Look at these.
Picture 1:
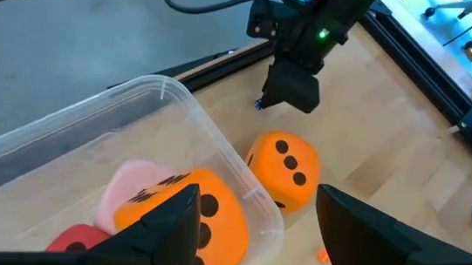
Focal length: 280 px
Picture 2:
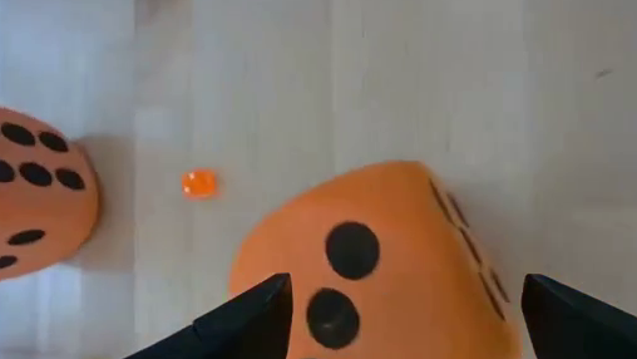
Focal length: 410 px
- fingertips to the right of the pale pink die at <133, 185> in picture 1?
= yes
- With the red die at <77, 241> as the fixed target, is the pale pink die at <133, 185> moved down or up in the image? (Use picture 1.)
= down
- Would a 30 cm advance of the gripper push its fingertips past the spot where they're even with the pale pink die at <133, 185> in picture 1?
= yes
